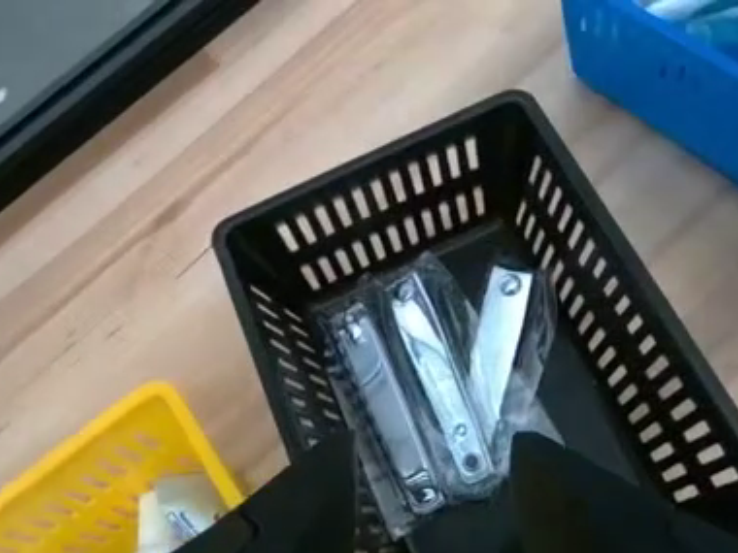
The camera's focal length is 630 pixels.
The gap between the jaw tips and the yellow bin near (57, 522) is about 0.15m.
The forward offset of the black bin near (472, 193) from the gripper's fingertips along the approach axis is 0.14m.
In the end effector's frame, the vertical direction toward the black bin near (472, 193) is up.
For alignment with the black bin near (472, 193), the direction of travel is right.
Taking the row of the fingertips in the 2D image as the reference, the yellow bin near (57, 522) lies below it.
